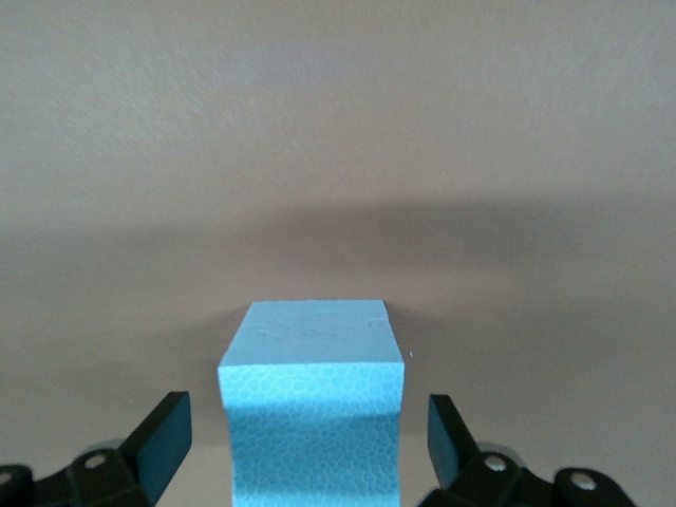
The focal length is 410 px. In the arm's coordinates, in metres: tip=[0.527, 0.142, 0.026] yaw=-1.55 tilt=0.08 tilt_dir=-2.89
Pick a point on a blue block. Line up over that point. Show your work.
Blue block: at (315, 407)
Spot straight below the gripper: (313, 403)
Error right in the picture ≈ 0.002 m
Error up in the picture ≈ 0.016 m
Picture right, in the arm's axes = (cos(yaw), sin(yaw)) = (cos(-1.55), sin(-1.55)) = (0.021, -1.000)
Picture up, in the arm's axes = (-sin(yaw), cos(yaw)) = (1.000, 0.021)
Move = error right × picture right + error up × picture up = 0.002 × (0.021, -1.000) + 0.016 × (1.000, 0.021) = (0.016, -0.002) m
Goal = tip + move = (0.527, 0.142) + (0.016, -0.002) = (0.543, 0.140) m
Distance to move = √(0.016² + (-0.002)²) = 0.016 m
Already lined up (within 0.02 m)? 0.016 < 0.02, so yes
